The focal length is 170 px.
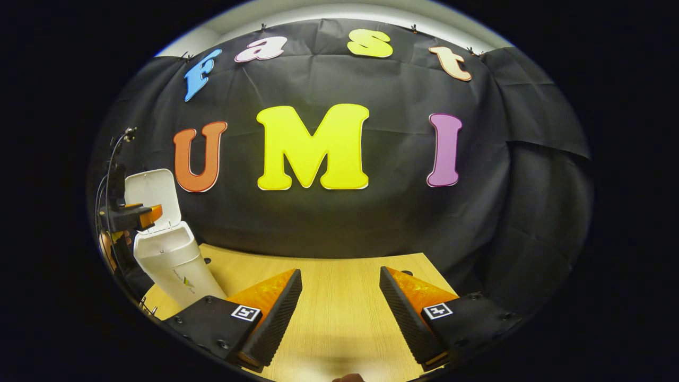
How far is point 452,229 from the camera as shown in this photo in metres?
0.628

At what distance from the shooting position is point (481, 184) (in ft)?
1.815

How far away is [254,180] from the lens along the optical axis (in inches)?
20.03

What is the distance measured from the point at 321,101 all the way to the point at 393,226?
0.557 m

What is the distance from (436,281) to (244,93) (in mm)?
1046

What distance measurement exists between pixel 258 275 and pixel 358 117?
0.730 meters

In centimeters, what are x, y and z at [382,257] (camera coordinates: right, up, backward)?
(18.2, -30.3, -69.3)

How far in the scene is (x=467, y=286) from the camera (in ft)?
2.125

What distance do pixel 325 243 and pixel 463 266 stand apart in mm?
814

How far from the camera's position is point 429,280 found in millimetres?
508

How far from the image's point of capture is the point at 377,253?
2.168ft

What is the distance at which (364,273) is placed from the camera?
0.591m

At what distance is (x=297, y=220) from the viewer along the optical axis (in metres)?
0.575

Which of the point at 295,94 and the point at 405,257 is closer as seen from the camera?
the point at 295,94

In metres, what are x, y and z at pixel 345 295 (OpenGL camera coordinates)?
(0.013, -0.370, -0.470)

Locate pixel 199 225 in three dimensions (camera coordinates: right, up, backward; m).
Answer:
(-0.647, -0.147, -0.555)

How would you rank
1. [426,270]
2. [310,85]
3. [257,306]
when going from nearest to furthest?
1. [257,306]
2. [310,85]
3. [426,270]

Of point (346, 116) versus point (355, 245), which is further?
point (355, 245)

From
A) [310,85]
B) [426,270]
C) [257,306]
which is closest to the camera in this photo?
[257,306]

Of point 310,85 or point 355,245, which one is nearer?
point 310,85

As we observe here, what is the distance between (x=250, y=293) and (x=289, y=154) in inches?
18.84

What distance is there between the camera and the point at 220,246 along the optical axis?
617mm

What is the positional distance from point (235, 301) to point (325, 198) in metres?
0.487
